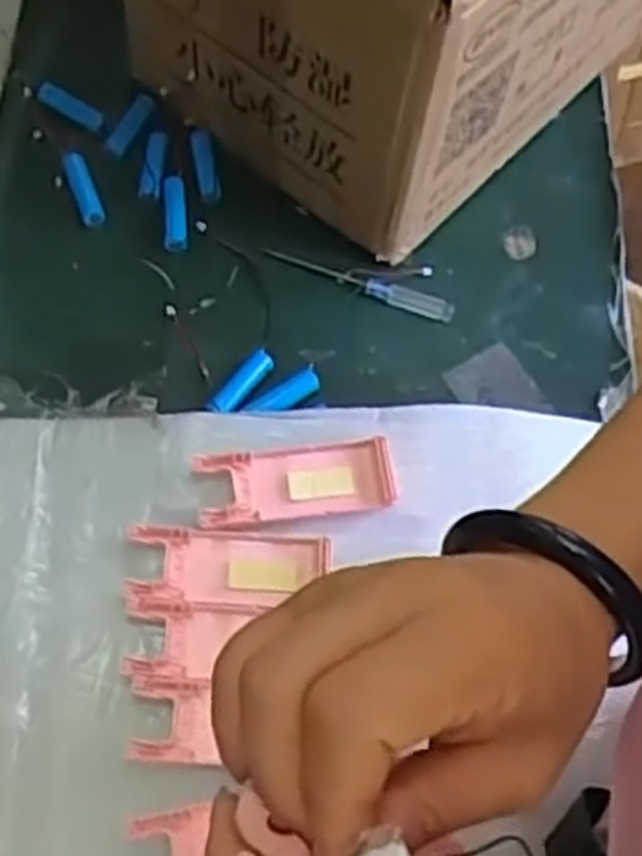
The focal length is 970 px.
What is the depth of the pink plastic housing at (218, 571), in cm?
49.3
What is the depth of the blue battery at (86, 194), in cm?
61.2
